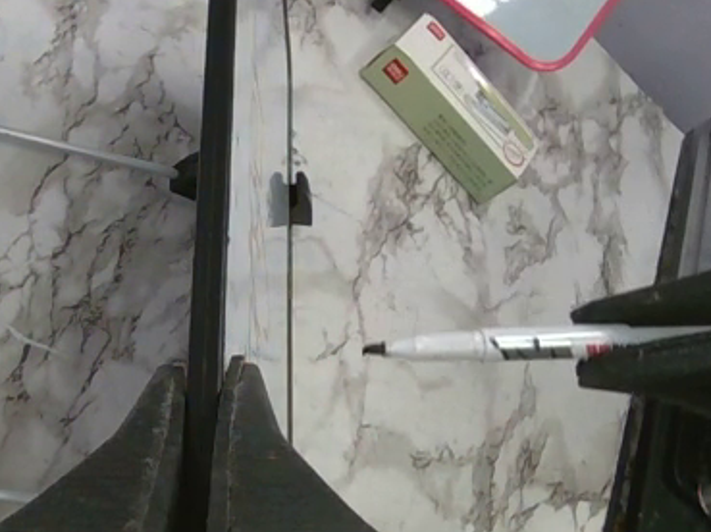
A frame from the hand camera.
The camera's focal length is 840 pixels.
(1) In a selfie-style mirrored version of this photo, is the marker at [525, 344] on the right side?
Solution: no
(2) If the frame stays fixed, which way must the picture move to put the marker at [525, 344] in the centre, right or left?
Solution: left
